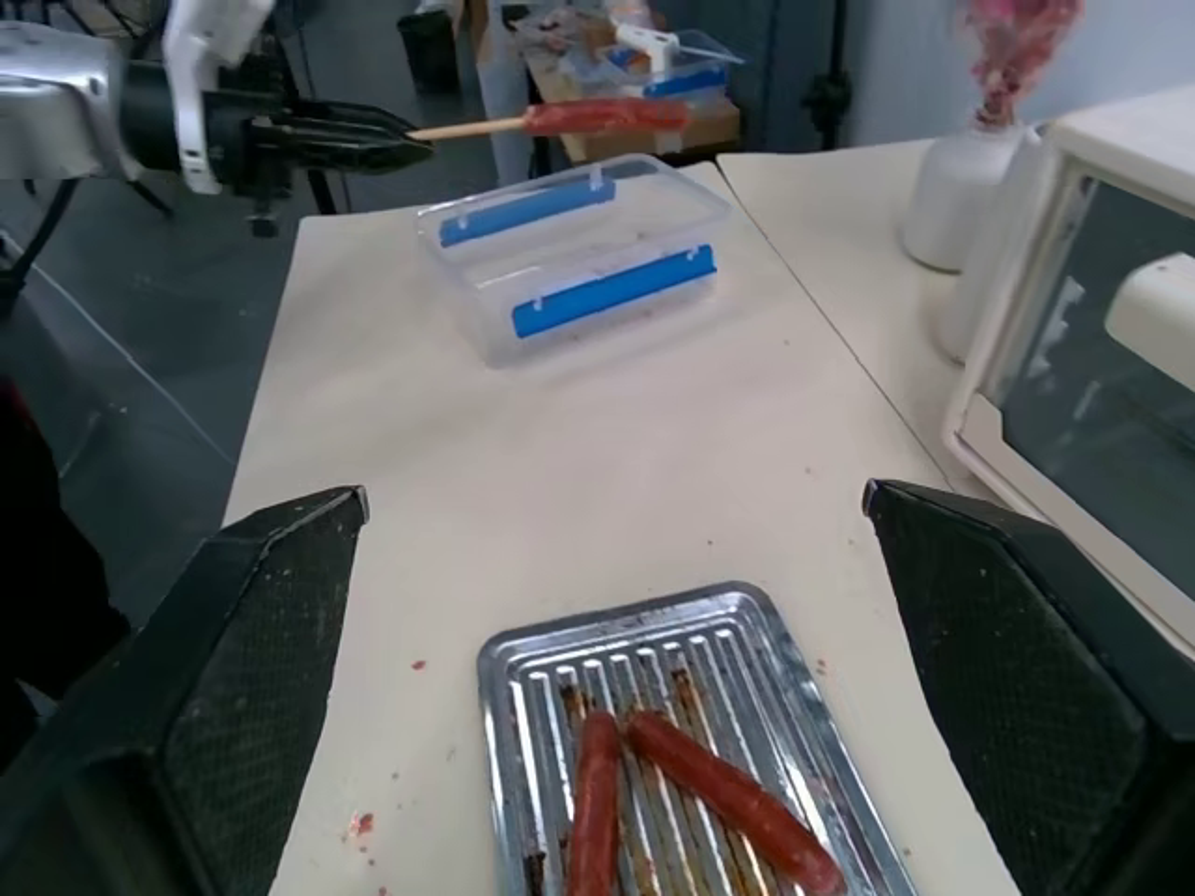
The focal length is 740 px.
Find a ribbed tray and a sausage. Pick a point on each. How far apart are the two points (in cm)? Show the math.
Ribbed tray: at (706, 654), depth ≈ 31.9 cm
Sausage: at (749, 811), depth ≈ 25.9 cm
Difference in the image plane ≈ 3.9 cm
Depth difference = 31.9 - 25.9 = 6.0 cm
Distance = sqrt(difference in the image plane^2 + depth difference^2) = sqrt(3.9^2 + 6.0^2) = 7.2 cm
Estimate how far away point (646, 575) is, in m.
0.357
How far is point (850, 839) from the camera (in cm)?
26.1
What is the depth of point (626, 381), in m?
0.476
